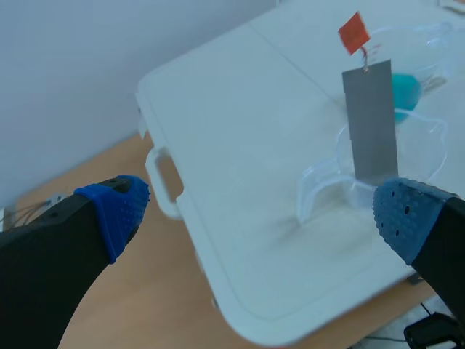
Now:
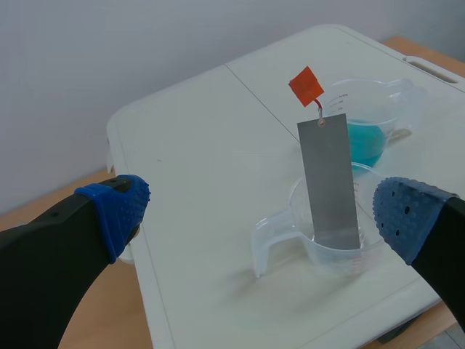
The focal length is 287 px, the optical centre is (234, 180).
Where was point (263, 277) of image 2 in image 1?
[306, 223]
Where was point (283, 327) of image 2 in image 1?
[330, 265]
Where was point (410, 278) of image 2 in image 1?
hidden
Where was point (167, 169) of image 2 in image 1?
[202, 130]
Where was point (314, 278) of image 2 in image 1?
[355, 221]
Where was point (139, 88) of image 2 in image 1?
[159, 53]
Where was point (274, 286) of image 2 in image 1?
[318, 230]
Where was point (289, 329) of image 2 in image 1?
[335, 267]
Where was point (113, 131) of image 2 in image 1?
[143, 96]
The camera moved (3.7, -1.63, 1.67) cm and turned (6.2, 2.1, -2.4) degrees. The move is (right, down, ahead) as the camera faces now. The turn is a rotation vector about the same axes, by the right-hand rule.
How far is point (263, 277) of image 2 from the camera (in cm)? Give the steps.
In image 1: (306, 223)
Lens distortion: small
With the camera's turn undone = (306, 223) rotated by (-6.2, -2.1, 2.4) degrees = (294, 258)
Disparity in x = 294 − 263 = 31 px
Pixels from centre = 294 − 234 = 60 px
Depth = (focal length × move right − pixels from centre × move ahead) ÷ disparity = (287 × 3.7 − 60 × 1.67) ÷ 31 = (1061.9 − 100.2) ÷ 31 = 961.7 ÷ 31 = 31.0 cm
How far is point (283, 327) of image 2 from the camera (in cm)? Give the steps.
In image 1: (330, 265)
Lens distortion: small
With the camera's turn undone = (330, 265) rotated by (-6.2, -2.1, 2.4) degrees = (318, 303)
Disparity in x = 318 − 283 = 35 px
Pixels from centre = 318 − 234 = 84 px
Depth = (focal length × move right − pixels from centre × move ahead) ÷ disparity = (287 × 3.7 − 84 × 1.67) ÷ 35 = (1061.9 − 140.28) ÷ 35 = 921.62 ÷ 35 = 26.3 cm
